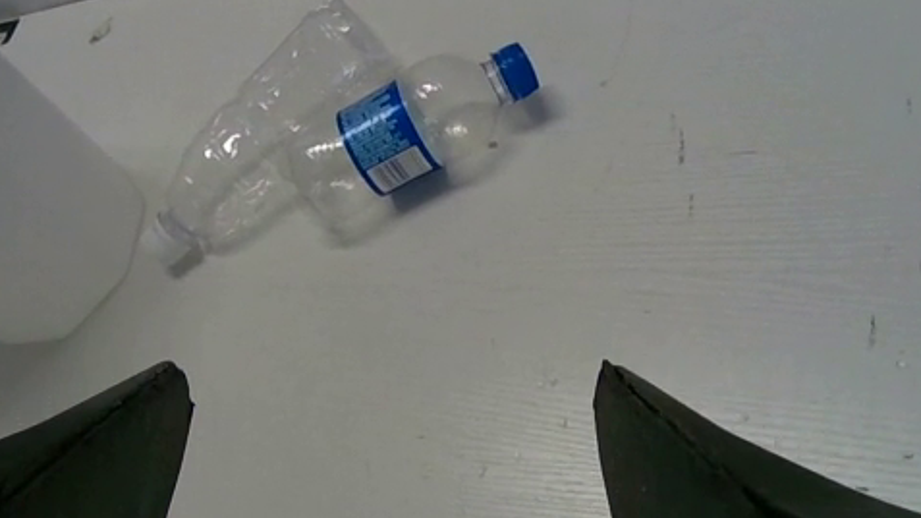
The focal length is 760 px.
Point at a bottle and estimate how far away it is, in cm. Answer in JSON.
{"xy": [429, 122], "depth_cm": 43.3}
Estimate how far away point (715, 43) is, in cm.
42.0
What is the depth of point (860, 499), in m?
0.083
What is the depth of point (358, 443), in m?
0.412
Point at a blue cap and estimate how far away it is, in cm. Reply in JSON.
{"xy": [514, 64], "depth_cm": 42.3}
